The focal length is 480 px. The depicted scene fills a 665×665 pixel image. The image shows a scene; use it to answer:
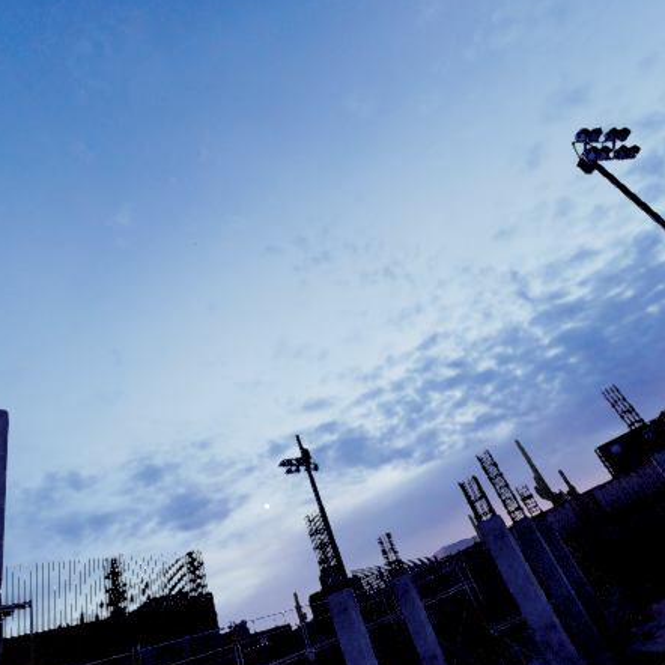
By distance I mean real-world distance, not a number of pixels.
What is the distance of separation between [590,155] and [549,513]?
105 feet

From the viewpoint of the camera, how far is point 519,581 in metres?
13.1

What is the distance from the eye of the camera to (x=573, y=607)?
54.9ft

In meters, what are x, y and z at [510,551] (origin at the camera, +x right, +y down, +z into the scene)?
(4.44, 5.37, 13.38)

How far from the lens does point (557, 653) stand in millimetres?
12432

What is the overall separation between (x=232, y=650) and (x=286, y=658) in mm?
4583

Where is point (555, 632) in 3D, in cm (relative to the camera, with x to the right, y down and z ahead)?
(510, 678, 1254)

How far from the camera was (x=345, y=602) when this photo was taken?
15.0 m

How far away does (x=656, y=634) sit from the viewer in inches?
665

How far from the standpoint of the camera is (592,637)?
1634 cm

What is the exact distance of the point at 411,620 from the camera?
18766 millimetres

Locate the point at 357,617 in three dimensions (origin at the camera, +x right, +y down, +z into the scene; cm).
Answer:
(60, 793, 1501)

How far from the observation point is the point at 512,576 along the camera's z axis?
13.2m

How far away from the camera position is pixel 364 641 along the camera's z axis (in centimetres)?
1472
